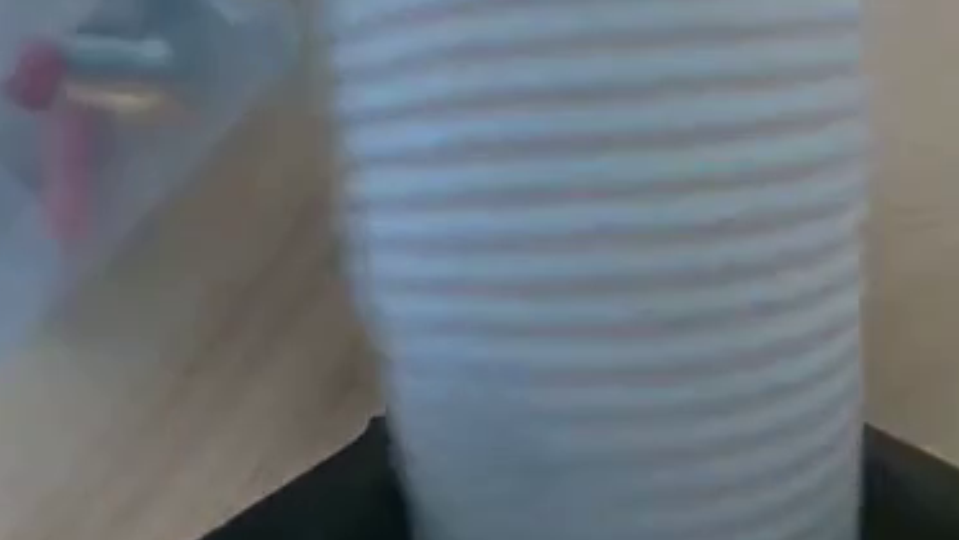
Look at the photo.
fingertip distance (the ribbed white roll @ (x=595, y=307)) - 42 mm
